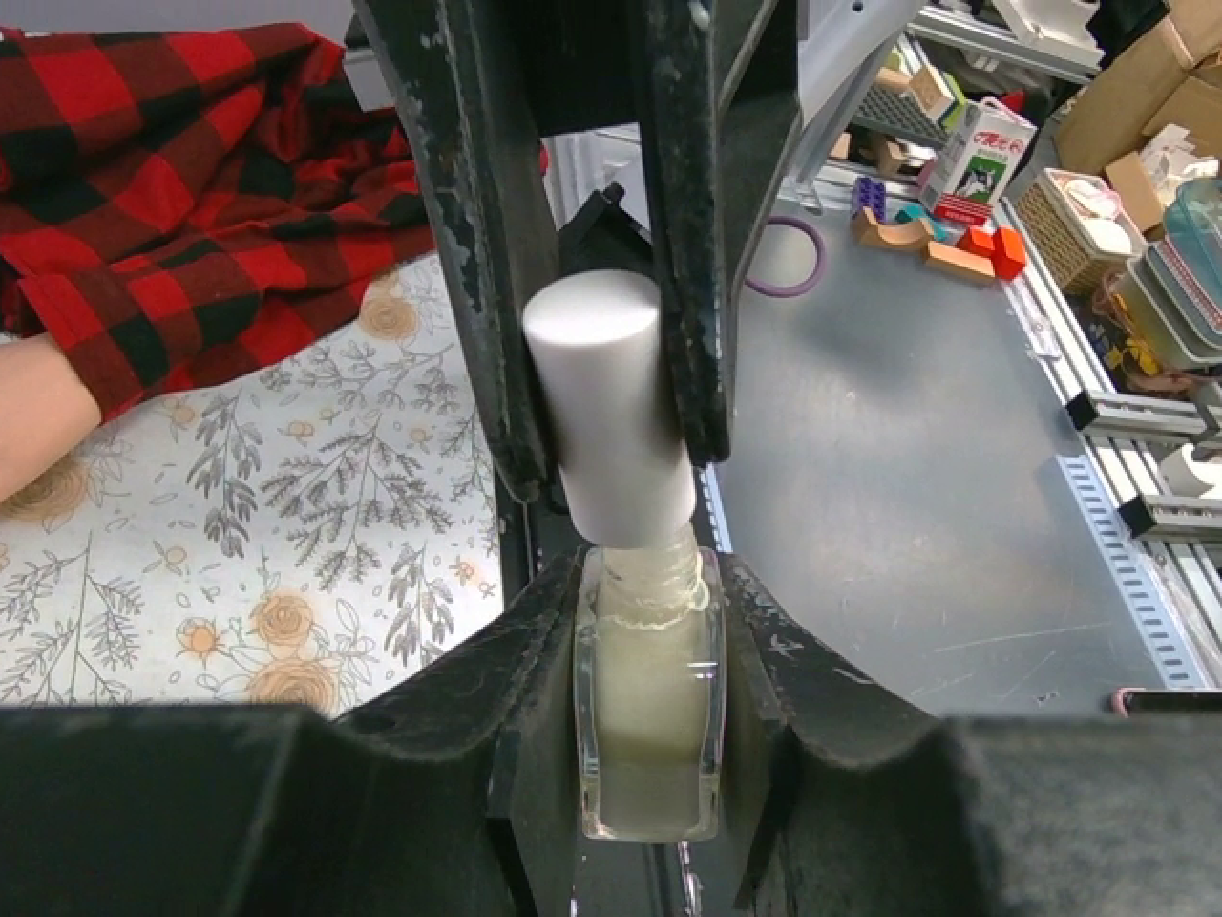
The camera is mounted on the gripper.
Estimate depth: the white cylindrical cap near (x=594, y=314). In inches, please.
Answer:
The white cylindrical cap near (x=594, y=314) sits about 3.4 in away.
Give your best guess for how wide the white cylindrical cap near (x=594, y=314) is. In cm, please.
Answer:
Best guess: 1.4 cm.
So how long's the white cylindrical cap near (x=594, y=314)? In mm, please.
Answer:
Somewhere around 34 mm.
